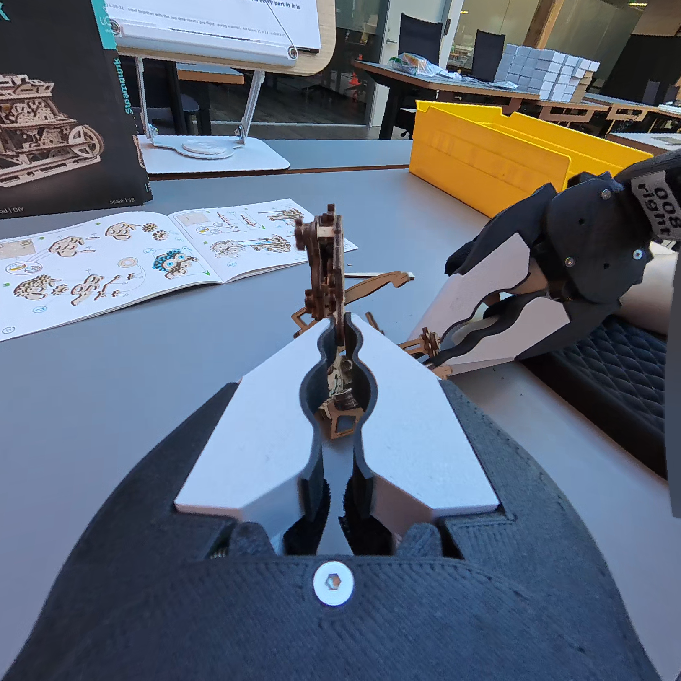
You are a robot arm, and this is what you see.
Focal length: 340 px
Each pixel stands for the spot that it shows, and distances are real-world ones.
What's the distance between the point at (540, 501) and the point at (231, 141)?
Approximately 66.6 centimeters.
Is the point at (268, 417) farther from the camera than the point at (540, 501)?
Yes.
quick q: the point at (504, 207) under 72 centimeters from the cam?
Yes.
